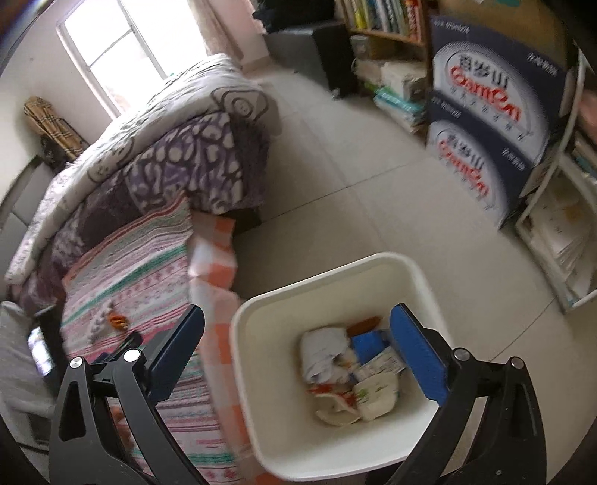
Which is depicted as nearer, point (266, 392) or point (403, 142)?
point (266, 392)

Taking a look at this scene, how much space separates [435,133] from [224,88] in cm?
60.8

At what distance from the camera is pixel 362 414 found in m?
0.286

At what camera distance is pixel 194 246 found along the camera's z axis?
14.33 inches

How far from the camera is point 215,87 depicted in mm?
435

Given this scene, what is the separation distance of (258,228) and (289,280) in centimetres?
20.5

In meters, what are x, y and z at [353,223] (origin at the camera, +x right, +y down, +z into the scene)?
(0.145, -0.054, 0.594)

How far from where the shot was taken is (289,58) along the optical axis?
1.199m

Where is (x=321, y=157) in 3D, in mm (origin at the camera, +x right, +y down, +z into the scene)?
(78, -301, 765)

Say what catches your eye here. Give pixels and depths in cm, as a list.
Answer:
- bin [243, 373]: 22.1 cm

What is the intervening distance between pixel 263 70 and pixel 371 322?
7.323 ft

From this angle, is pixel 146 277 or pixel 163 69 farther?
pixel 163 69

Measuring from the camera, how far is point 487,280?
0.409m

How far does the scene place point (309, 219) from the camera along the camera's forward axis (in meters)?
0.641

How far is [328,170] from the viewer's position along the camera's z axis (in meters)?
0.722

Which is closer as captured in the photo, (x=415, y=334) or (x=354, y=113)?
(x=415, y=334)

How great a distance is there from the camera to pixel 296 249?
1.980 feet

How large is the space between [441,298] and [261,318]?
40.4cm
